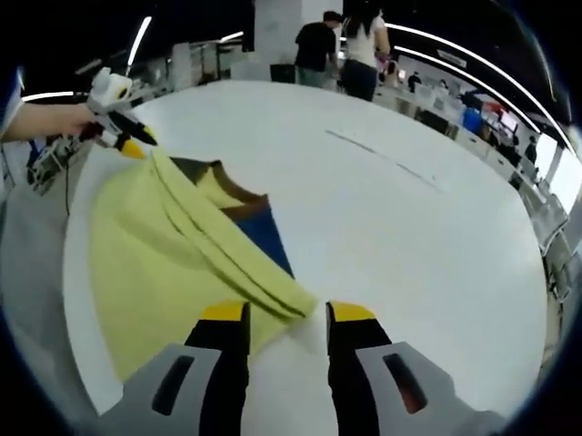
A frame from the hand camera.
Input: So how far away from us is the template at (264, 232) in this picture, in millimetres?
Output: ~184 millimetres
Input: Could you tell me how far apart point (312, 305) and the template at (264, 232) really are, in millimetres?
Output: ~84 millimetres
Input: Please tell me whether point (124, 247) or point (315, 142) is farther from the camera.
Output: point (315, 142)
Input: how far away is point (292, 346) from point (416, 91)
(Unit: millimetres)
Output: ~2386 millimetres
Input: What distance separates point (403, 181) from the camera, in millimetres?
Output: ~276 millimetres
